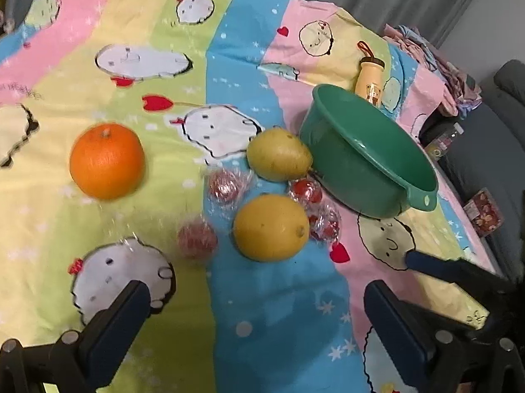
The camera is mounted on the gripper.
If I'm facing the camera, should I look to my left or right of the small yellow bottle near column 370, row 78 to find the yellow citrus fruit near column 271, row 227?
right

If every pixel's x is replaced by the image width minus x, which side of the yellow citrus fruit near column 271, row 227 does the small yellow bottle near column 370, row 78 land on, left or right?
left

